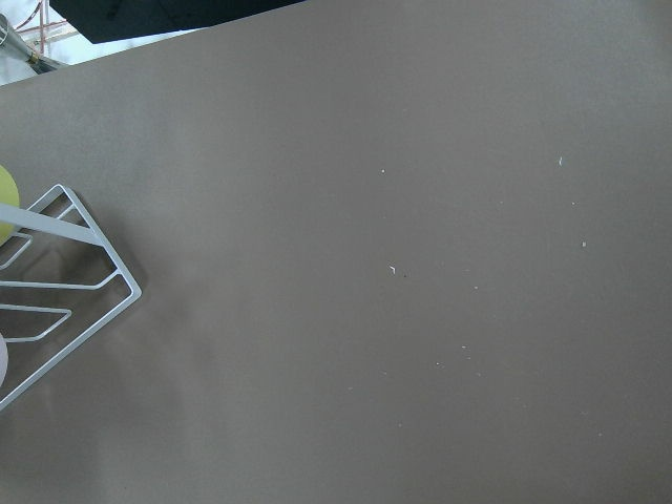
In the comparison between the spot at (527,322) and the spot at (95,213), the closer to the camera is the spot at (527,322).
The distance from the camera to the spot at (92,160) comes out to 0.46 metres.
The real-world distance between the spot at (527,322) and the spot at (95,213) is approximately 0.39 metres.
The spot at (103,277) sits 0.44 metres from the camera.
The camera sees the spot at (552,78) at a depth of 0.41 metres.
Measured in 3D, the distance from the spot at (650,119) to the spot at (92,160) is 0.49 metres.
